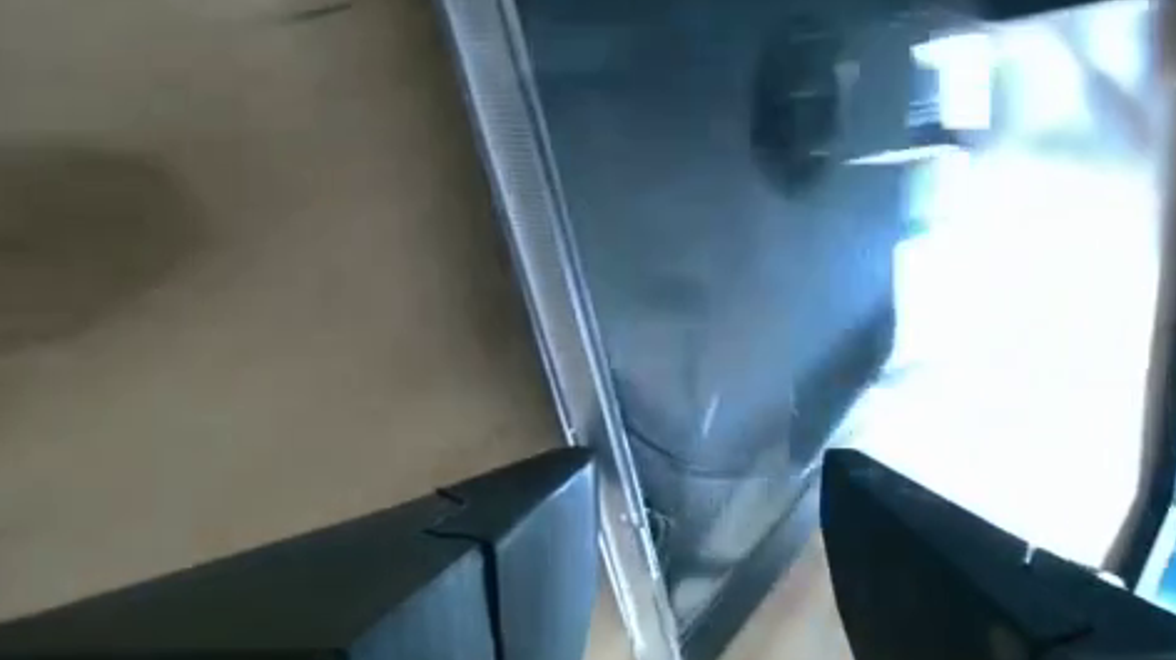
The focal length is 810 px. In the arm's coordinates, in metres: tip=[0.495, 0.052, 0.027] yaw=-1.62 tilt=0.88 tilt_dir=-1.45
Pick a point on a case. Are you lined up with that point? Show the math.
Case: pixel (644, 589)
Spot straight below the gripper: (600, 444)
Gap right in the picture ≈ 0.006 m
Gap up in the picture ≈ -0.026 m
Picture right, in the arm's axes = (cos(yaw), sin(yaw)) = (cos(-1.62), sin(-1.62)) = (-0.049, -0.999)
Picture up, in the arm's axes = (-sin(yaw), cos(yaw)) = (0.999, -0.049)
Move = gap right × picture right + gap up × picture up = 0.006 × (-0.049, -0.999) + (-0.026) × (0.999, -0.049) = (-0.026, -0.005) m
New position = tip + move = (0.495, 0.052) + (-0.026, -0.005) = (0.469, 0.047) m
Length of the move = √((-0.026)² + (-0.005)²) = 0.026 m
Lined up (within 0.02 m)? 0.026 ≥ 0.02, so no
